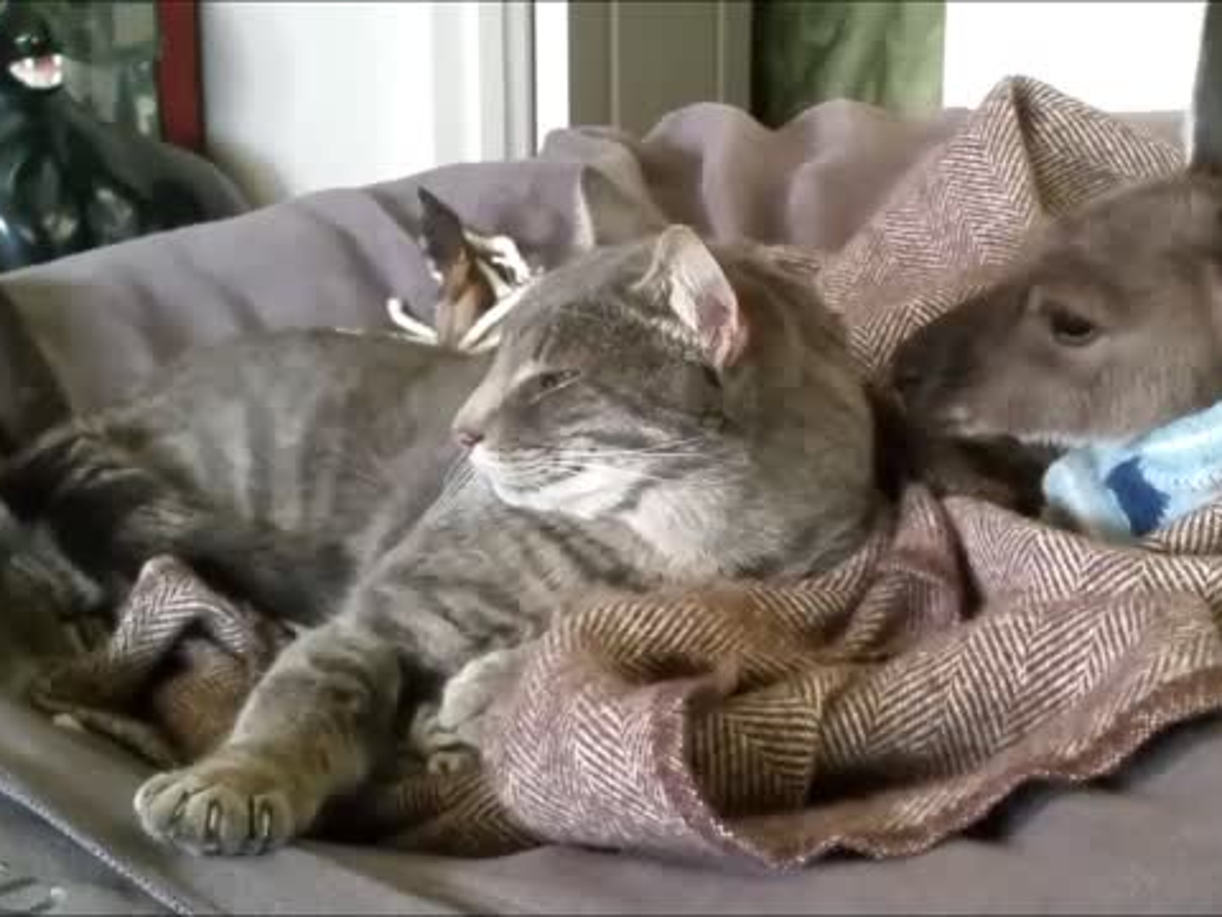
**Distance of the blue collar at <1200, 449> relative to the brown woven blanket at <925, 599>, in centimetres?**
Roughly 13.0cm in a straight line.

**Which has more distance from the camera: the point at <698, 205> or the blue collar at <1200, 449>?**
The point at <698, 205>, by depth.

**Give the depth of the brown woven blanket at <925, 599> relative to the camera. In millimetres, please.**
Roughly 1291mm.

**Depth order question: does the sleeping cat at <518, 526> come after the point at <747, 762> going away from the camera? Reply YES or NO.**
YES.

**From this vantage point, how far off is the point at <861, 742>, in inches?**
It's about 45.5in away.

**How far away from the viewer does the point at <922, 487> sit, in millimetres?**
Around 1346mm.

